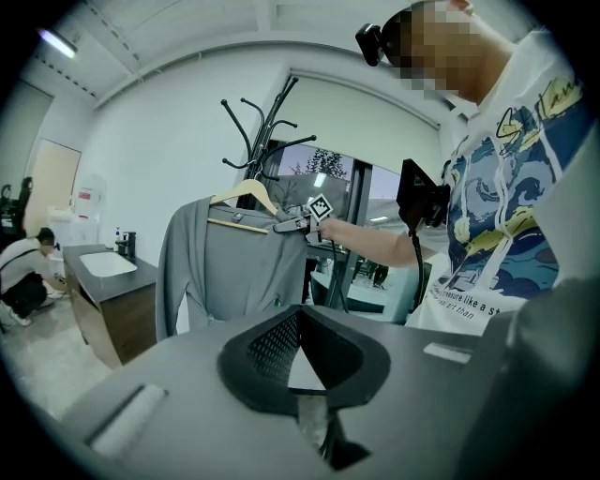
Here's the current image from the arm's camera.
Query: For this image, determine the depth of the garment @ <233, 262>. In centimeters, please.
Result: Maybe 41.0 cm.
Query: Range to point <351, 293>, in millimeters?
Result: It's about 1289 mm away.
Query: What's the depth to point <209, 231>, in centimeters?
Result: Estimated at 39.9 cm.
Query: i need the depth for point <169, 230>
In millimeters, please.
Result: About 340 mm.
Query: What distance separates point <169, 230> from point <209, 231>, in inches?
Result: Somewhere around 5.1 in.
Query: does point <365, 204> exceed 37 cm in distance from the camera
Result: yep
